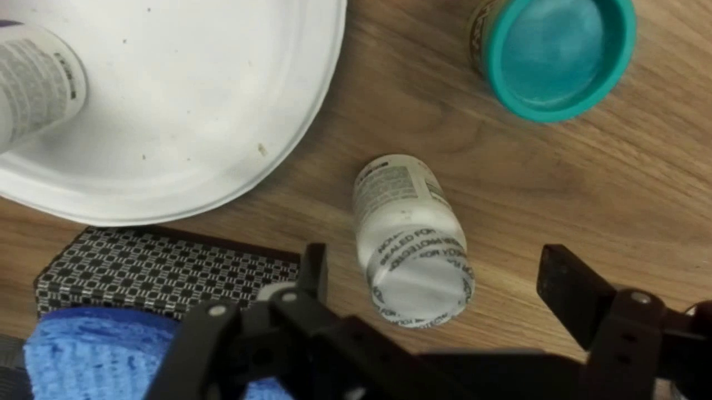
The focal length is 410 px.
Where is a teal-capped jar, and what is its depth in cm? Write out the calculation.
Pixel: (556, 50)
Edge pixels: (483, 61), (629, 61)
Apparent span = 629 - 483 = 146 px
Actual span ≈ 5.0 cm
Depth = focal length · actual span / apparent span = 410 · 5.0 / 146 = 14.0 cm
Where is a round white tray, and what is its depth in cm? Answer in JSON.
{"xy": [223, 111], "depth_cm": 19.9}
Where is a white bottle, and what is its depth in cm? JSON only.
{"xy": [36, 83], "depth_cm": 15.3}
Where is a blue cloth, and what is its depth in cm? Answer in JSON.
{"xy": [106, 349], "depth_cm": 16.1}
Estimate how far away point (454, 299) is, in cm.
15.3
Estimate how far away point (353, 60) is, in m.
0.193
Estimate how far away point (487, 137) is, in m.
0.215
